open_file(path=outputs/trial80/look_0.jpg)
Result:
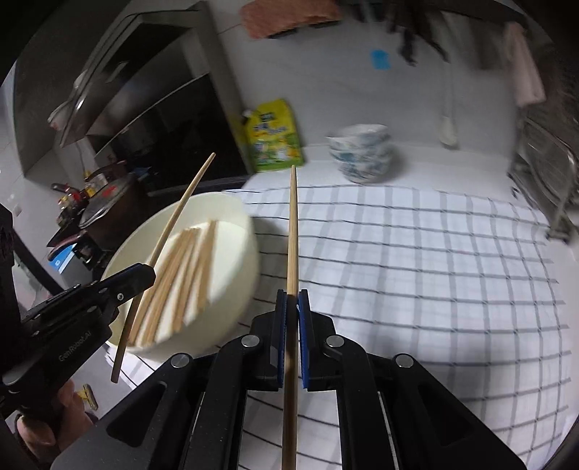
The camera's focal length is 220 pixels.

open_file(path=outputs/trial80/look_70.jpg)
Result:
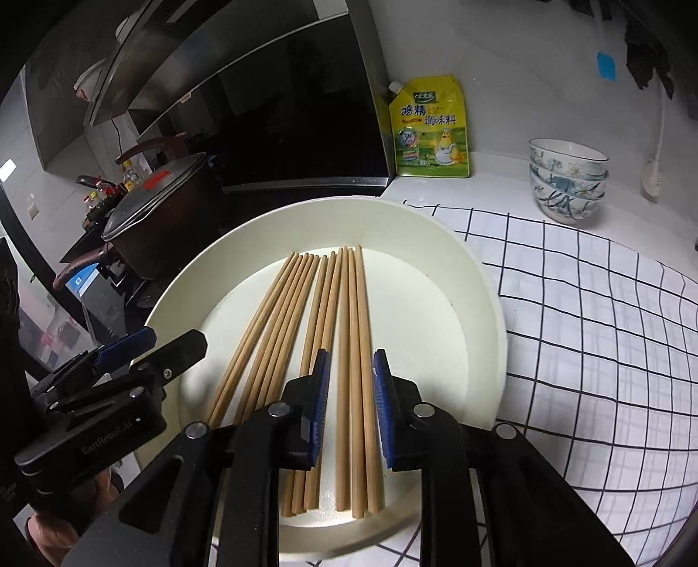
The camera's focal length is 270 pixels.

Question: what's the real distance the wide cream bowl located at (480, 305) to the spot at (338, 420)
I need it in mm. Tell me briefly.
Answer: Approximately 121 mm.

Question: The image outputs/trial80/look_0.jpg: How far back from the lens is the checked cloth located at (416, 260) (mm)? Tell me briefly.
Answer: 260 mm.

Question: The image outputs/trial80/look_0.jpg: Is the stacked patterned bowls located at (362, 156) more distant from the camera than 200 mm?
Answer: Yes

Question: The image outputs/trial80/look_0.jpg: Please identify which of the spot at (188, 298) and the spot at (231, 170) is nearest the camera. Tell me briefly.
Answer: The spot at (188, 298) is closer.

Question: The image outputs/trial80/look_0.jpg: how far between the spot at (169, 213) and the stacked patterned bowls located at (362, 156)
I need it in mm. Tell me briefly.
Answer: I'd say 373 mm.

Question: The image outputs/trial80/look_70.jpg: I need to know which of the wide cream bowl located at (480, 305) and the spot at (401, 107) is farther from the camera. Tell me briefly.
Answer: The spot at (401, 107) lies farther out.

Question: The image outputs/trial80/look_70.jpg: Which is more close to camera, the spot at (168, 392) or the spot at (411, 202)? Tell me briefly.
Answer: The spot at (168, 392) is closer to the camera.

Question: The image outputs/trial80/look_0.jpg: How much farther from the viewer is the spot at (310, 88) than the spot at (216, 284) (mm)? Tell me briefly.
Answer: The gap is 119 mm.

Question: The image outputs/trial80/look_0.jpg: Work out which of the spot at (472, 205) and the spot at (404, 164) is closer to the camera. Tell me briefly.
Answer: Looks like the spot at (472, 205).

